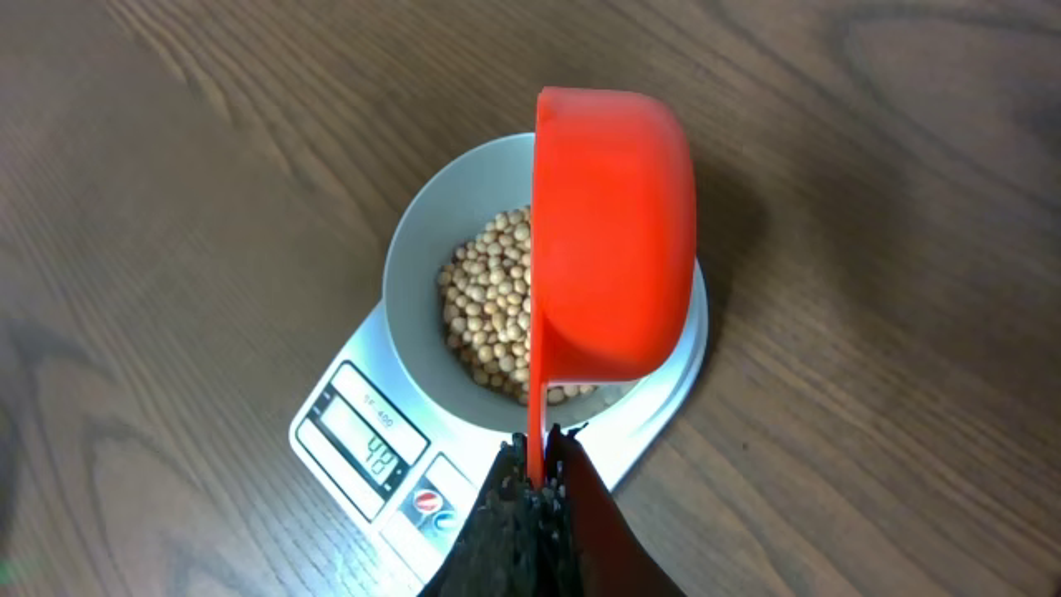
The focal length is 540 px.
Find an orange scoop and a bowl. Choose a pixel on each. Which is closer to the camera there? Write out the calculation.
Orange scoop: at (614, 206), depth ≈ 9.0 cm
Bowl: at (481, 188), depth ≈ 23.6 cm
Comparison: 9.0 < 23.6
Answer: orange scoop
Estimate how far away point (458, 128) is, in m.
0.326
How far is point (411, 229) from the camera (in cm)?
22.8
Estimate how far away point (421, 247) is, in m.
0.236
